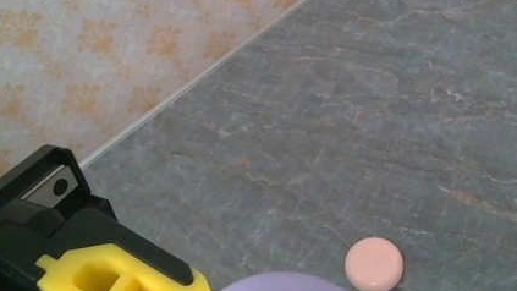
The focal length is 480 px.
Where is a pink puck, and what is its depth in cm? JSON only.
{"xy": [373, 261], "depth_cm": 40.4}
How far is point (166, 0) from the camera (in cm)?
66.9
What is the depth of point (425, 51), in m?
0.569
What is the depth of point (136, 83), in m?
0.704
